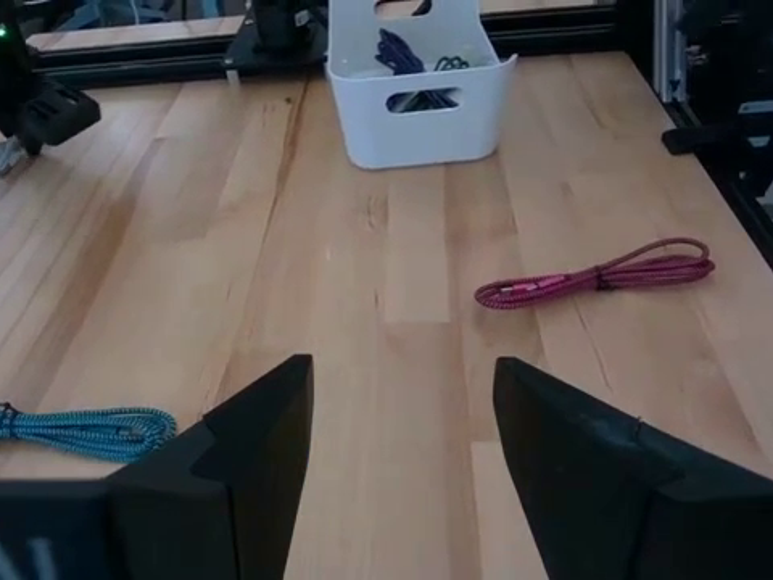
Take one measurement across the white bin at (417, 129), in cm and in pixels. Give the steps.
True size: about 13.1 cm
Edge pixels: (330, 84), (506, 84)
Apparent size = 506 - 330 = 176 px
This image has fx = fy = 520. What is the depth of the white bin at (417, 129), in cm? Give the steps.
Depth = focal length * true size / apparent size = 520 * 13.1 / 176 = 38.7 cm
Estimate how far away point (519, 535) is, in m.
0.234
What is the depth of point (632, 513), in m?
0.062
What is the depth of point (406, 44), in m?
0.526
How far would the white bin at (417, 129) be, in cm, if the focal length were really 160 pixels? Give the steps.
Depth = focal length * true size / apparent size = 160 * 13.1 / 176 = 11.9 cm
